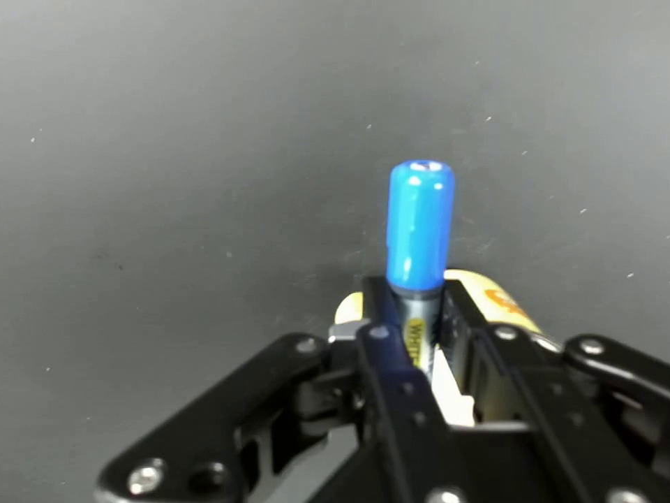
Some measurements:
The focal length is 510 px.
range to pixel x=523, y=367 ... 11.0 centimetres
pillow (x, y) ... not found
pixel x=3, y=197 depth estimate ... 28.2 centimetres
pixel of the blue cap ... x=419, y=224
